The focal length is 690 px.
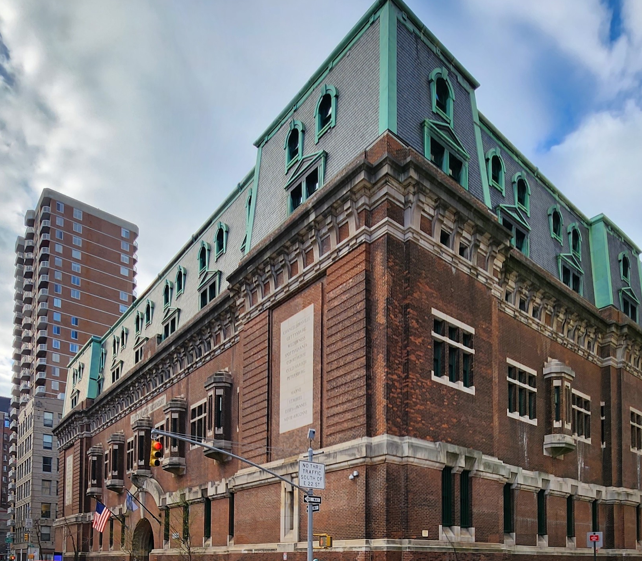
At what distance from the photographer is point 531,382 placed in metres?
37.3

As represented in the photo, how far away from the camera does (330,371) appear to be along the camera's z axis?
2982 centimetres

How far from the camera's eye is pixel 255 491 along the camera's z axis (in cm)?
3489

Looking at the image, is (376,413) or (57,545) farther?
(57,545)

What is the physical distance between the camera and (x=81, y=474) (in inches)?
2753

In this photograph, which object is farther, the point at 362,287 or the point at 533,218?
the point at 533,218

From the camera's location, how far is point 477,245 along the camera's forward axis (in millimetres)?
32821

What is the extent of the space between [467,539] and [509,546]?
445cm

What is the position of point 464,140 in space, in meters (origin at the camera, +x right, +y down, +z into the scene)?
(7.09, -6.90, 34.41)

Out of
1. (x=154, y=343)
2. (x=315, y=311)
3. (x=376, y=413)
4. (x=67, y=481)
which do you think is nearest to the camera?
(x=376, y=413)

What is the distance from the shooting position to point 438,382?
95.6 ft

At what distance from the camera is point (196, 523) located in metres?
42.6

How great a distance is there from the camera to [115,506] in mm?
60417

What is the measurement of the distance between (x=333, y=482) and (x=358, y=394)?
12.8 feet

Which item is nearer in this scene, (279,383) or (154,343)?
(279,383)

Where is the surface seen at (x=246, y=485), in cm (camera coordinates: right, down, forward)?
(-390, 1072, 3570)

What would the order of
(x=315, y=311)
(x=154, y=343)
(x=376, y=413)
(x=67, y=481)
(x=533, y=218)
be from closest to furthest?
(x=376, y=413), (x=315, y=311), (x=533, y=218), (x=154, y=343), (x=67, y=481)

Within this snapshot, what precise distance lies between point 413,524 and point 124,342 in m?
45.9

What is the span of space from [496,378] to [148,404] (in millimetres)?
31907

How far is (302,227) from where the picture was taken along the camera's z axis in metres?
32.9

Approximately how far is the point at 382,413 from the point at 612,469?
935 inches

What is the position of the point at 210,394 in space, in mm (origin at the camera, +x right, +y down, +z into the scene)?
(-6559, 6835, 41216)

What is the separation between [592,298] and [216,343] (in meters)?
25.1
